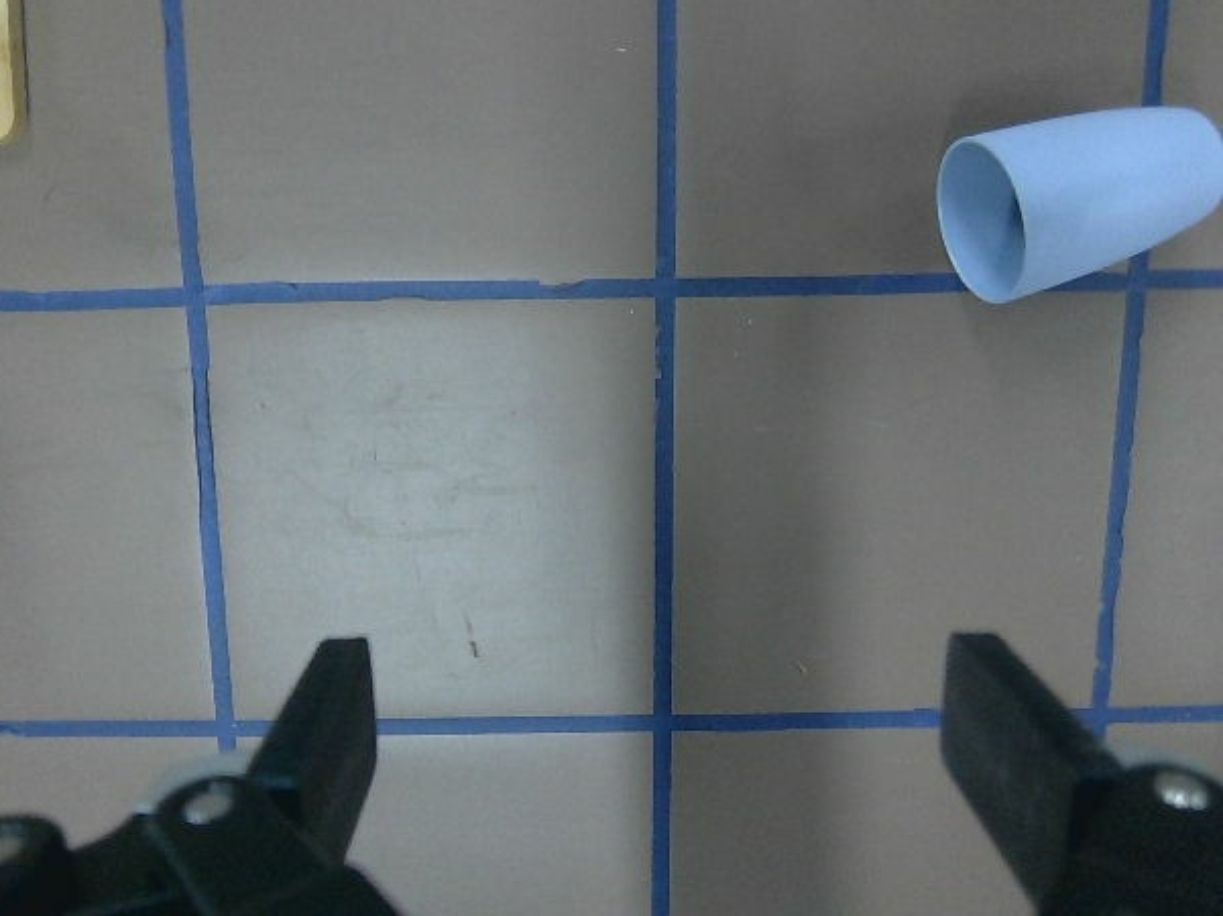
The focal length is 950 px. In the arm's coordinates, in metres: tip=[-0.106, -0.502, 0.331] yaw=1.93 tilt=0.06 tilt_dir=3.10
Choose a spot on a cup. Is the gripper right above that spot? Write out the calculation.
Cup: at (1049, 202)
Going straight down, the gripper lands at: (610, 401)
Error right in the image ≈ 0.186 m
Error up in the image ≈ 0.091 m
Image right, in the arm's axes = (cos(yaw), sin(yaw)) = (cos(1.93), sin(1.93)) = (-0.352, 0.936)
Image up, in the arm's axes = (-sin(yaw), cos(yaw)) = (-0.936, -0.352)
Move = error right × image right + error up × image up = 0.186 × (-0.352, 0.936) + 0.091 × (-0.936, -0.352) = (-0.151, 0.142) m
Goal = tip + move = (-0.106, -0.502) + (-0.151, 0.142) = (-0.257, -0.360) m
Length of the move = √((-0.151)² + 0.142²) = 0.207 m
Lined up (within 0.02 m)? 0.207 ≥ 0.02, so no
